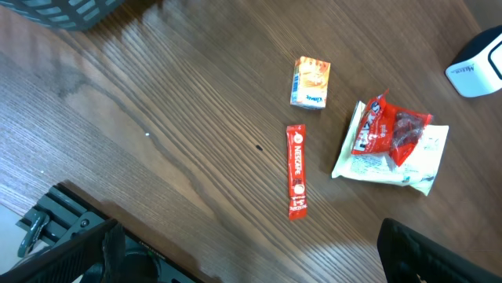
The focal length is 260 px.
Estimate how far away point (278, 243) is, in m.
0.425
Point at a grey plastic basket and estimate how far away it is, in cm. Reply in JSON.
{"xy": [72, 15], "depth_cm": 26.9}
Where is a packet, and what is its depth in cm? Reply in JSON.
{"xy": [393, 125], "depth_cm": 39.5}
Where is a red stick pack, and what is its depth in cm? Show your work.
Location: (295, 130)
Endpoints: (296, 125), (297, 218)
Size in pixels = sqrt((297 - 296)^2 + (218 - 125)^2) = 93 px
Real size: about 15.7 cm
Distance from the camera = focal length * real size / size in pixels = 260 * 15.7 / 93 = 43.9 cm
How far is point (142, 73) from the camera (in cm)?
35.2
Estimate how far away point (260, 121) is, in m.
0.405
